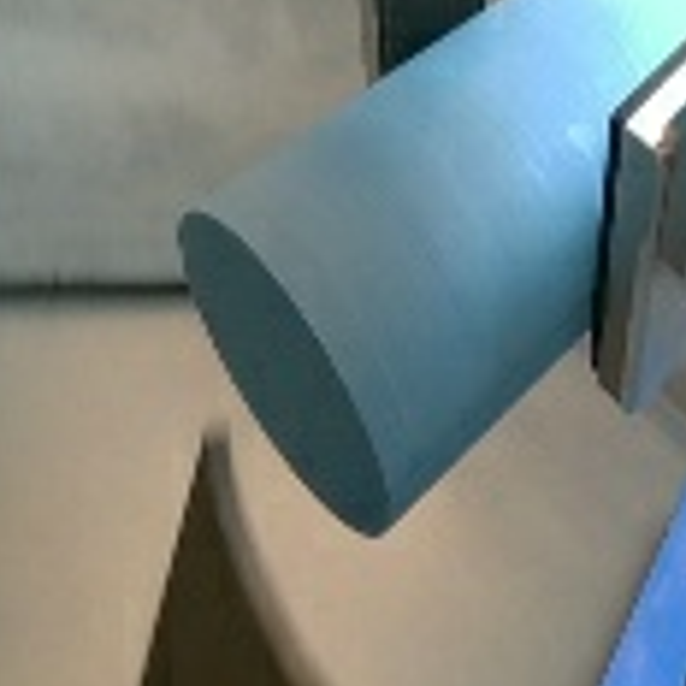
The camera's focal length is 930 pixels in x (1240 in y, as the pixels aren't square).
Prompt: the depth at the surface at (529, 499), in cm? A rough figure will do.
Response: roughly 43 cm

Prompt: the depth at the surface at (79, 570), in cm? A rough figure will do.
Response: roughly 29 cm

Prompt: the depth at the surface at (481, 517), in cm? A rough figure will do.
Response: roughly 40 cm

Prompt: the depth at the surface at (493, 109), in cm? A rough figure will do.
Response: roughly 11 cm

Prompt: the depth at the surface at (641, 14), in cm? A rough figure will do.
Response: roughly 12 cm

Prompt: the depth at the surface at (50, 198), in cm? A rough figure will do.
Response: roughly 39 cm

